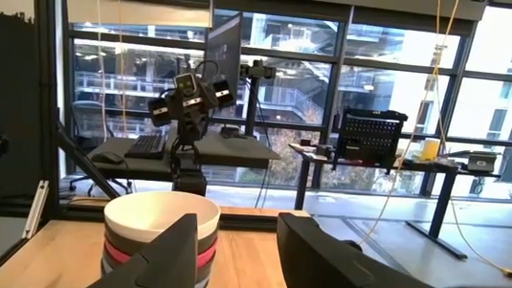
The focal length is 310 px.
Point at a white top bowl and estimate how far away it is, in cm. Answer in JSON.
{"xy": [141, 213], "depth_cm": 45.1}
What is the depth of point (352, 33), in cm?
386.5
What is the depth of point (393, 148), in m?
2.46
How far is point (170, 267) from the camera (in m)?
0.07
